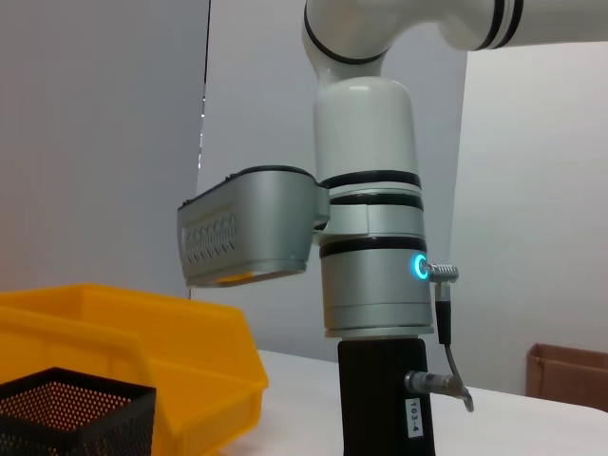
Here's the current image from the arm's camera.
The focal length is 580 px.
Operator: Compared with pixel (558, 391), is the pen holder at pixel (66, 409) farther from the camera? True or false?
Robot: false
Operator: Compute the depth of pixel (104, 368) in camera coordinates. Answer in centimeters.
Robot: 41 centimetres
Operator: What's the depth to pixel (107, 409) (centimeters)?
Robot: 33 centimetres
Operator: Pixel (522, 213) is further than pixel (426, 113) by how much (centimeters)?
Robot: 167 centimetres
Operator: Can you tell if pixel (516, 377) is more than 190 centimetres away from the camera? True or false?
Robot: true
